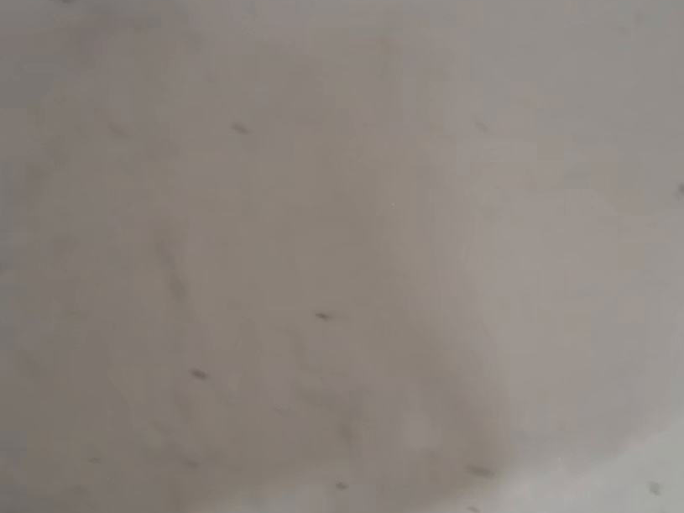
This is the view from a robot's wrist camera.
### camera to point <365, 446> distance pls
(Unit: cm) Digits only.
11.4

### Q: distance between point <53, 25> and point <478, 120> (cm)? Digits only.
8.4

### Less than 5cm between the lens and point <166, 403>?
No.

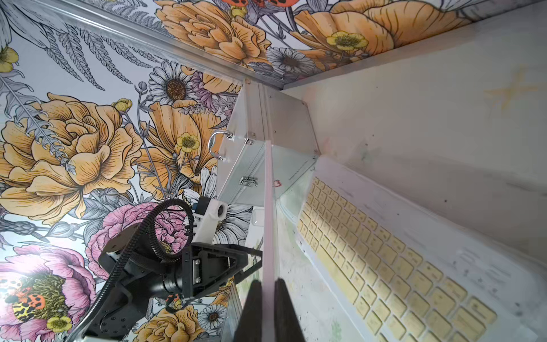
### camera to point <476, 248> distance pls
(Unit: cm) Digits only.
14.8

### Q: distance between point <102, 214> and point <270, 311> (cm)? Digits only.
69.5

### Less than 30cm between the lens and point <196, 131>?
No.

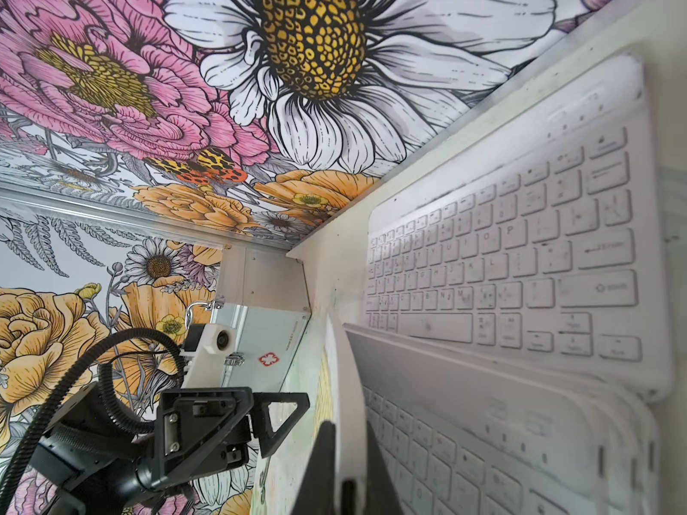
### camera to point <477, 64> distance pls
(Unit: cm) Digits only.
21.8

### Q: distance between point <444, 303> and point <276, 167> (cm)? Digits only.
28.8

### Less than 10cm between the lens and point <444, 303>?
No.

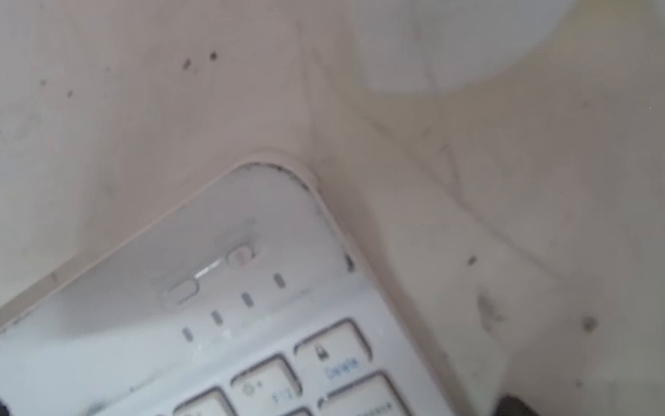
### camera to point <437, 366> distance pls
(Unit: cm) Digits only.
11.2

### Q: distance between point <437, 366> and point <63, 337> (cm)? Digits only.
9.0

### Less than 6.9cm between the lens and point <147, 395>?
No.

